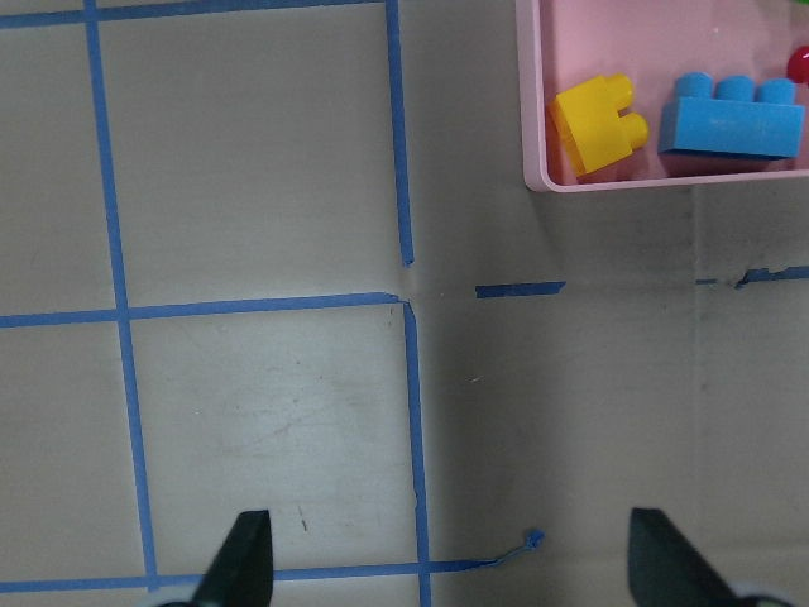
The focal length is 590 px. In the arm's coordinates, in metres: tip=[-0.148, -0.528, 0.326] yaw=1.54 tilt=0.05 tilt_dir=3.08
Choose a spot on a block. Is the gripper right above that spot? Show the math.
Block: at (742, 120)
Where the gripper would land: (425, 348)
Offset right in the image ≈ 0.239 m
Offset up in the image ≈ 0.170 m
Image right, in the arm's axes = (cos(yaw), sin(yaw)) = (cos(1.54), sin(1.54)) = (0.031, 1.000)
Image up, in the arm's axes = (-sin(yaw), cos(yaw)) = (-1.000, 0.031)
Move = offset right × image right + offset up × image up = 0.239 × (0.031, 1.000) + 0.170 × (-1.000, 0.031) = (-0.163, 0.244) m
Goal = tip + move = (-0.148, -0.528) + (-0.163, 0.244) = (-0.311, -0.284) m
Length of the move = √((-0.163)² + 0.244²) = 0.293 m
Lined up (within 0.02 m)? 0.293 ≥ 0.02, so no
